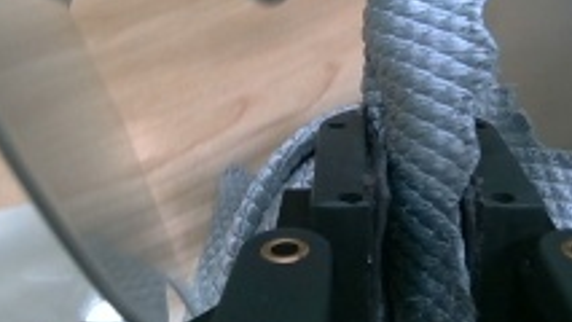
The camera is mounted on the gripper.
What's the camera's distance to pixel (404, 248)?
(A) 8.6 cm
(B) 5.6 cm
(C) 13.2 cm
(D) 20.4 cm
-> A
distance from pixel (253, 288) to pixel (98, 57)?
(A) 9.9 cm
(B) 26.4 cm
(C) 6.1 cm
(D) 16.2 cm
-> D
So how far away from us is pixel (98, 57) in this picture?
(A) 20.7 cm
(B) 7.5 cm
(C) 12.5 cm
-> A
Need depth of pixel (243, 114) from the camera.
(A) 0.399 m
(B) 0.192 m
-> B
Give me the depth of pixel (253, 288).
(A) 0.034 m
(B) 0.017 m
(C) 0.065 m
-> C
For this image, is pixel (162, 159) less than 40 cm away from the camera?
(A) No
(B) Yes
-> B
